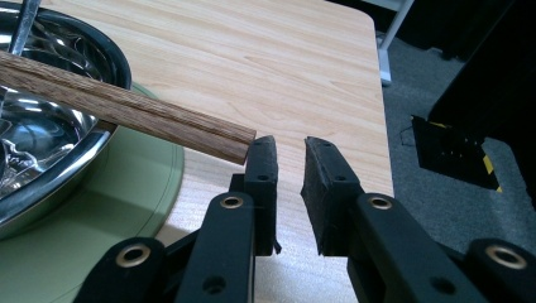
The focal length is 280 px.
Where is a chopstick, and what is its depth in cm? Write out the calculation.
Location: (70, 92)
Endpoints: (118, 124), (128, 91)
Size in pixels = sqrt((128 - 118)^2 + (124 - 91)^2) = 34 px
Real size: about 1.3 cm
Depth = focal length * real size / size in pixels = 280 * 1.3 / 34 = 10.7 cm
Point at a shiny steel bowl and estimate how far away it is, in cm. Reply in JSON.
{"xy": [54, 136], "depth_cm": 14.0}
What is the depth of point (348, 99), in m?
0.223
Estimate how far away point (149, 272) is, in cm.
5.3
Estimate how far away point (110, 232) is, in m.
0.120
